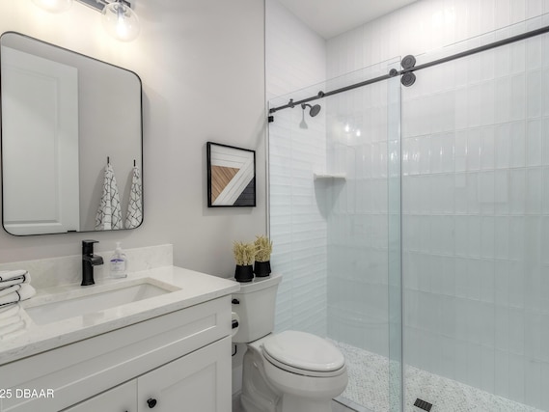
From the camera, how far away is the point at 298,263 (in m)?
2.22

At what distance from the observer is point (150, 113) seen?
4.95 feet

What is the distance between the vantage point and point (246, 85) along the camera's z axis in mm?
2006

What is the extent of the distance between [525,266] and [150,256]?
2.04m

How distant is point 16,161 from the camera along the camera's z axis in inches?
44.3

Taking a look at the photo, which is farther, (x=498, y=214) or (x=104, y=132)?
(x=498, y=214)

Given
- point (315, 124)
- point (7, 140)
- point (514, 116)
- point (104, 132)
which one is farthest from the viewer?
point (315, 124)

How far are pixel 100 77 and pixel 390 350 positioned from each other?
2.06 meters

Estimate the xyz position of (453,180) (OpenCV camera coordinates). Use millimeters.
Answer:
(1151, -161, 1846)

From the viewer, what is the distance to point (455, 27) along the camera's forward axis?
79.2 inches

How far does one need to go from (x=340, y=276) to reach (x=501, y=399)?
1160 millimetres

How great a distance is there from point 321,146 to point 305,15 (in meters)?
1.12

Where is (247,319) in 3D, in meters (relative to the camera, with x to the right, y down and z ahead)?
(-0.14, 0.62, 1.60)

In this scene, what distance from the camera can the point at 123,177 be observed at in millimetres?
1404

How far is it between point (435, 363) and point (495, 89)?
1765 mm

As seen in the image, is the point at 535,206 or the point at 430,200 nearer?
the point at 535,206

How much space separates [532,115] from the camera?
5.22ft

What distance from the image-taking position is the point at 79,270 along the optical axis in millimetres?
1267

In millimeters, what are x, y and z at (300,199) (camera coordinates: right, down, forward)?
(201, -52, 2236)

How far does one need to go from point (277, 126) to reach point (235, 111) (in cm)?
37

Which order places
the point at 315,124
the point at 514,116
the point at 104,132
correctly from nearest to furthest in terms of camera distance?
the point at 104,132, the point at 514,116, the point at 315,124

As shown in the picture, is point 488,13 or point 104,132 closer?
point 104,132

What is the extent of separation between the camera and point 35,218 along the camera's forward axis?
1167 mm
